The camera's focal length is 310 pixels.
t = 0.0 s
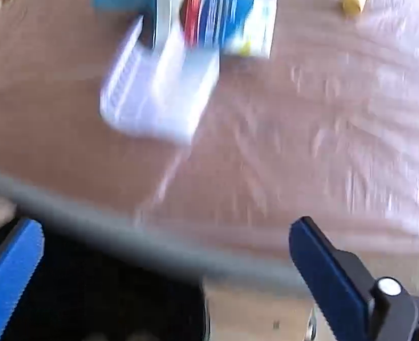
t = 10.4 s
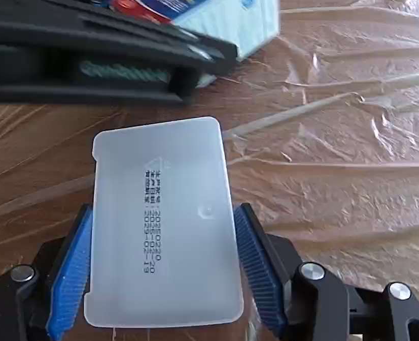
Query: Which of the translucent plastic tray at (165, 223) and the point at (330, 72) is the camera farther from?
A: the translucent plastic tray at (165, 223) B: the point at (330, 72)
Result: B: the point at (330, 72)
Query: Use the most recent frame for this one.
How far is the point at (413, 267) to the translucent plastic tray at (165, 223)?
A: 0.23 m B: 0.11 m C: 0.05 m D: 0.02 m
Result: B: 0.11 m
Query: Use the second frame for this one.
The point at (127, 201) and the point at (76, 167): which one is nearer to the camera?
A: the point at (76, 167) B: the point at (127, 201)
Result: B: the point at (127, 201)
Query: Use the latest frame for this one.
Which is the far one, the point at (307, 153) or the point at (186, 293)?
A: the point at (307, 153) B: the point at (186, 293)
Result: A: the point at (307, 153)
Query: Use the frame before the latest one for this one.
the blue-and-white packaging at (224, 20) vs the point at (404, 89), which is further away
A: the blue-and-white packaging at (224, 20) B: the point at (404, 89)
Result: B: the point at (404, 89)
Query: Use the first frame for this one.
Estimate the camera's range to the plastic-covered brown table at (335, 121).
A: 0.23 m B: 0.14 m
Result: A: 0.23 m
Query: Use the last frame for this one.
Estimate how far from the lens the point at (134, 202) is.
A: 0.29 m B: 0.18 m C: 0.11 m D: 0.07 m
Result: C: 0.11 m
